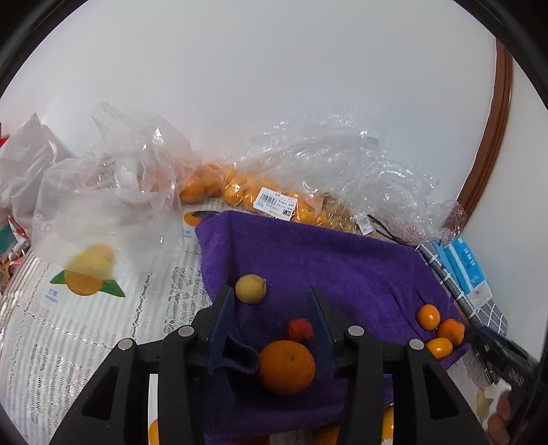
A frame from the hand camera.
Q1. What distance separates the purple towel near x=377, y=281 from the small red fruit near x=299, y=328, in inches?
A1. 6.5 inches

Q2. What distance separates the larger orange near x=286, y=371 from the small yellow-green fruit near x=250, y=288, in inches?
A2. 3.1 inches

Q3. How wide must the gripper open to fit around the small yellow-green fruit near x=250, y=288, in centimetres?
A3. 2.6 centimetres

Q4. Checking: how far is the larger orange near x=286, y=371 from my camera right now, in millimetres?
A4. 114 millimetres

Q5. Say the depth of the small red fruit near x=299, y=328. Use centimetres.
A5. 15.4 centimetres

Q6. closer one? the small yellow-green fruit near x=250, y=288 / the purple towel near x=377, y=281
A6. the small yellow-green fruit

